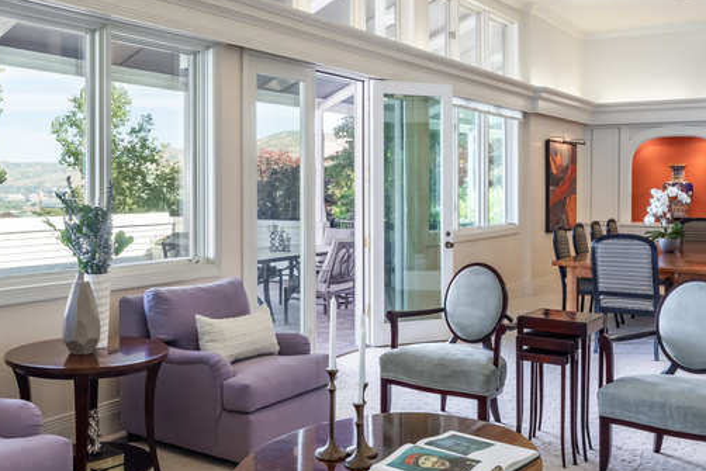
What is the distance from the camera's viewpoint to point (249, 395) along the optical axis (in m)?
3.74

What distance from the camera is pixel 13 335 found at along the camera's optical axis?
152 inches

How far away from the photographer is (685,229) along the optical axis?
9.22 m

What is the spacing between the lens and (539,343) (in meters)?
4.09

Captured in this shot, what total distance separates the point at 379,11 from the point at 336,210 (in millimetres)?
4249

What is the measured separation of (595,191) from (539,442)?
8041mm

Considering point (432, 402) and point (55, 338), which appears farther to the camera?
point (432, 402)

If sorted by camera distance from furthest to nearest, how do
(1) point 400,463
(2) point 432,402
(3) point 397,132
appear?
(3) point 397,132
(2) point 432,402
(1) point 400,463

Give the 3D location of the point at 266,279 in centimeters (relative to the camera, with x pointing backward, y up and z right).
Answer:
(-558, -31, -64)

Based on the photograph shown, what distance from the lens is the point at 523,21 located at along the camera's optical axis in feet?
30.8

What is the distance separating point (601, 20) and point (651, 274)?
5.60 metres

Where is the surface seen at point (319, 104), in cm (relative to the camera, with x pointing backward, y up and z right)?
(-1076, 186, -48)

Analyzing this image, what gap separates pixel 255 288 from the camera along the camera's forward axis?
17.5 ft

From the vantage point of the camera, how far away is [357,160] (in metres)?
6.67

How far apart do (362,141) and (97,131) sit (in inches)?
111

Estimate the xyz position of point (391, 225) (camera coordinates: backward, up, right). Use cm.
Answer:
(-673, 9, 32)

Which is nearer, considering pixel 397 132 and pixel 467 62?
pixel 397 132

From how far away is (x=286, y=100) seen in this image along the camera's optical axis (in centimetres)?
558

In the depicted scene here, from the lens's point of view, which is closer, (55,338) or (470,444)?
(470,444)

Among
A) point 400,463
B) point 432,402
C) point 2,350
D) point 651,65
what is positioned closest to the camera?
point 400,463

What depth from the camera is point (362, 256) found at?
656 centimetres

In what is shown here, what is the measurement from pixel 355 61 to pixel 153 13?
2151 mm

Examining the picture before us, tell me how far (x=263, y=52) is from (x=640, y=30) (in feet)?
25.2
